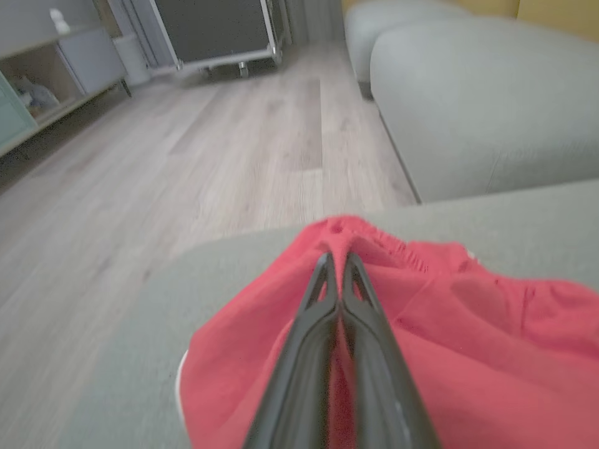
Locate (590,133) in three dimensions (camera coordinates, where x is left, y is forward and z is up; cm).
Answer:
(-45.3, 41.8, 14.6)

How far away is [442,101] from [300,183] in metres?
0.580

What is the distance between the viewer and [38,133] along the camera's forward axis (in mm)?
2177

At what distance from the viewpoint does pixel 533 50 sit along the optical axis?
0.672 metres

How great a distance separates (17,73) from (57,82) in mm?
228

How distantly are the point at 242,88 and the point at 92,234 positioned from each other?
4.662 feet

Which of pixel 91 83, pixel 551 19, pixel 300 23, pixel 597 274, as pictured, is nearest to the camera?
pixel 597 274

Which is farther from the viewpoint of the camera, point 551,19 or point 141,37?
point 141,37

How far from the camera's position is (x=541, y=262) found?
0.223 meters

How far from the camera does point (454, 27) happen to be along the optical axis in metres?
1.004

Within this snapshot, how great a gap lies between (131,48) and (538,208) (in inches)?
120.01

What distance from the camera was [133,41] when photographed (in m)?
2.556

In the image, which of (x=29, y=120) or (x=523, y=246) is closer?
(x=523, y=246)

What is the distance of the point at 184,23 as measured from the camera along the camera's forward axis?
2093 mm

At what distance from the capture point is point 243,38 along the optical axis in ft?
7.008

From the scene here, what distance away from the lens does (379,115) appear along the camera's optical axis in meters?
1.429

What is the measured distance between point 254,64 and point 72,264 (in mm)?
2136

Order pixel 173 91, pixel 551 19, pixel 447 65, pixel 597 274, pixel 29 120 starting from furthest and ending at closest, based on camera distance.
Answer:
pixel 173 91 > pixel 29 120 > pixel 551 19 > pixel 447 65 > pixel 597 274

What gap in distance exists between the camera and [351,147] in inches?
48.54

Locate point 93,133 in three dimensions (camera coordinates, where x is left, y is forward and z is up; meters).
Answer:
(1.215, 1.965, 0.541)

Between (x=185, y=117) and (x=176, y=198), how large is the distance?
884mm

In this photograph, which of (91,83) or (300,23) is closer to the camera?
(91,83)

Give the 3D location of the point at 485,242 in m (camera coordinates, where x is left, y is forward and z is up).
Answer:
(-0.167, 0.255, -0.016)
